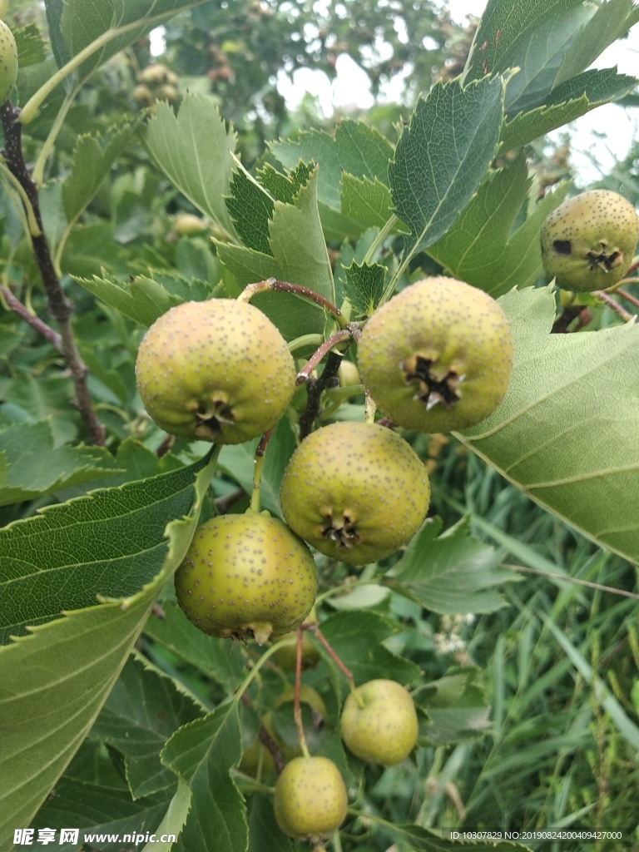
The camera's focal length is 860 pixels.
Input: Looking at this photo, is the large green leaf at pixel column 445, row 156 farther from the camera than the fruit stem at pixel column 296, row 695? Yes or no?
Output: No
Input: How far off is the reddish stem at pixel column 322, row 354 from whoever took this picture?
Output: 12.7 centimeters
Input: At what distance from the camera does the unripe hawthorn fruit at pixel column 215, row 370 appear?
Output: 11.4 centimeters
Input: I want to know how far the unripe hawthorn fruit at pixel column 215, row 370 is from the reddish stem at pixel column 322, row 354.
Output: 2.0 centimeters
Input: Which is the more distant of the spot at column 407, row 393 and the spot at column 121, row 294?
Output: The spot at column 121, row 294
